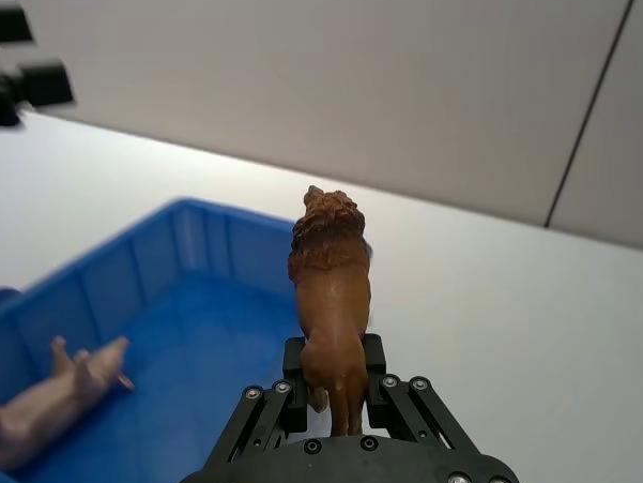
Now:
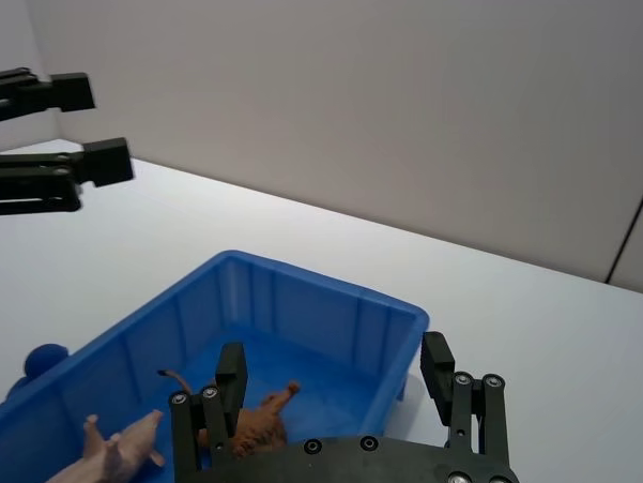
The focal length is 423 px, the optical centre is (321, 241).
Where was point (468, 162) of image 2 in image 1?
[414, 117]
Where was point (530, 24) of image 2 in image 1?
out of view
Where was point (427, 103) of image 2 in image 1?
[374, 60]
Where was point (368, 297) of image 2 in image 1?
hidden
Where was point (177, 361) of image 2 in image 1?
[135, 303]
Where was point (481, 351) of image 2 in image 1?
[424, 287]
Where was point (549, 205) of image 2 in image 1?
[488, 156]
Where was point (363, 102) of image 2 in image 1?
[313, 60]
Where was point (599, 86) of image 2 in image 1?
[530, 40]
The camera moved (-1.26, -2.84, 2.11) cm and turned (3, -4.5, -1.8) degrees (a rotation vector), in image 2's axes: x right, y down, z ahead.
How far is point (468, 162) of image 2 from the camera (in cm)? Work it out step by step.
Match in image 1: (414, 117)
Lens distortion: small
Without the rotation = (414, 117) rotated by (-3, 4.5, 1.8) degrees = (452, 142)
Disparity in y = 142 - 162 = -20 px
Pixels from centre = 142 - 241 = -99 px
Depth = (focal length · move down - pixels from centre · move ahead) / disparity = (423 · (-2.84) - (-99) · 2.11) / (-20) = (-1201.32 - (-208.89)) / (-20) = -992.43 / (-20) = 49.6 cm
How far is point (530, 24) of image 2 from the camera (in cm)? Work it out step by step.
Match in image 1: out of view, so can't triangulate
Depth by eye ≈ 40.8 cm
